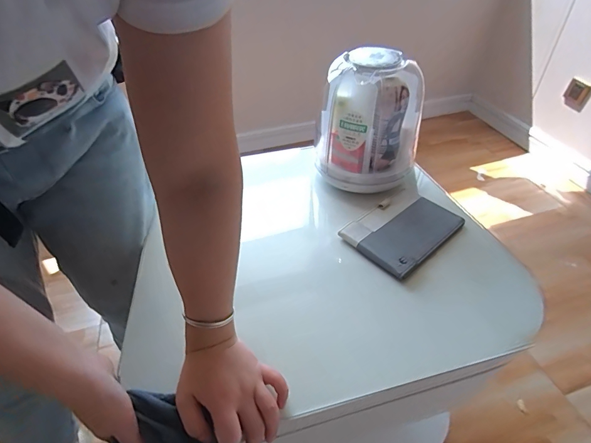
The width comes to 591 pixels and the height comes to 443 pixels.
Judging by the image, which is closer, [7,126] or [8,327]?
[7,126]

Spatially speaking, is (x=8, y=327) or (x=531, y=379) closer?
(x=8, y=327)

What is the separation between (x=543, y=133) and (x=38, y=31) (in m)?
1.73

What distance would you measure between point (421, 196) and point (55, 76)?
22.05 inches

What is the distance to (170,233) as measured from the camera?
0.35 metres

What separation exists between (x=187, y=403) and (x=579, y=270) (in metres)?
1.28

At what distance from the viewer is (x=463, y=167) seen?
4.954 ft

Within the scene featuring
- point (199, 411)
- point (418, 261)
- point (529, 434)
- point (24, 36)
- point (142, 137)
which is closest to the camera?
point (24, 36)

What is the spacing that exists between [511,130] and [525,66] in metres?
0.26

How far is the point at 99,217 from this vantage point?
0.54 metres

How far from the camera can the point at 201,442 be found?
0.37m

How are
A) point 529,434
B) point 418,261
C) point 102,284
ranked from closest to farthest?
1. point 418,261
2. point 102,284
3. point 529,434

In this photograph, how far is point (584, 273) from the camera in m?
1.14

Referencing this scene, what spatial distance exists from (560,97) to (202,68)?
1545mm

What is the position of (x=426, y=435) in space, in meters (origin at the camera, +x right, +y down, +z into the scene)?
(0.261, 0.426, 0.709)

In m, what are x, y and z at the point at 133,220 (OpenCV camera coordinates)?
(-0.256, -0.001, 0.562)

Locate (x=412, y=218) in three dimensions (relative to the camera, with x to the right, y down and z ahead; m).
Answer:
(0.202, -0.005, 0.616)

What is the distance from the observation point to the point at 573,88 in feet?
4.15

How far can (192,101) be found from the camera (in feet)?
0.91

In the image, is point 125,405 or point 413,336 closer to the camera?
point 125,405

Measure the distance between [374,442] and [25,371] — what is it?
66.0 centimetres

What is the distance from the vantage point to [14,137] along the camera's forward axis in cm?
25.0

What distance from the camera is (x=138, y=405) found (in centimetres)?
39.1
